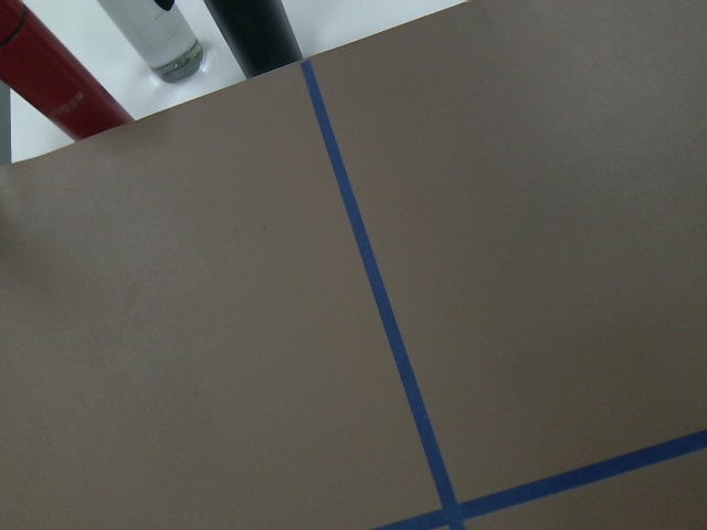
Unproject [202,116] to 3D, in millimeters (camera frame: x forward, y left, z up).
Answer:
(462, 136, 136)

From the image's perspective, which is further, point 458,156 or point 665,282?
point 458,156

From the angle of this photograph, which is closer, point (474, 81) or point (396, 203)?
point (396, 203)

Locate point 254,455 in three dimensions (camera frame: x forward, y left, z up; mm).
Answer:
(352, 68, -129)

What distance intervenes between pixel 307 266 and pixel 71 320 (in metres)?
0.198

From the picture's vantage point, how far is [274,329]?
15.02 inches

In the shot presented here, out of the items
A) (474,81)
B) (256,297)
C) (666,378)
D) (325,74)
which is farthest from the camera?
(325,74)

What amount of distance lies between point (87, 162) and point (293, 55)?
0.264 meters

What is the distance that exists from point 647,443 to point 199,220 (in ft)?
1.179

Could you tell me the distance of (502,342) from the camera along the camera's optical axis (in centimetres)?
35.1

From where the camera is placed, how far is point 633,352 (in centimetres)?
33.5

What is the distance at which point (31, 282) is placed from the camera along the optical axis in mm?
433

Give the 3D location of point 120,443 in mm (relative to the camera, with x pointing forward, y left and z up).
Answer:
(371, 169, -127)

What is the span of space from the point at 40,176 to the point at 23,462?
0.251m

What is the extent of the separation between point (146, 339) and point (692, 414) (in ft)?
1.244

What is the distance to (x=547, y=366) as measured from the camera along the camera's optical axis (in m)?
0.340

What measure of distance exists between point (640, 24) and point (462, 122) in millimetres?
169

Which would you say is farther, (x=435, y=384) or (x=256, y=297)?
(x=256, y=297)

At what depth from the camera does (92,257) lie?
0.430 meters

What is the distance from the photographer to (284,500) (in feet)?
1.112

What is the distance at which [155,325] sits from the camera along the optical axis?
0.399m

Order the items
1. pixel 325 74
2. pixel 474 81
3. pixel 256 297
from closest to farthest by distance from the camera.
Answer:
pixel 256 297, pixel 474 81, pixel 325 74

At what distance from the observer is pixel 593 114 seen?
39.9 centimetres
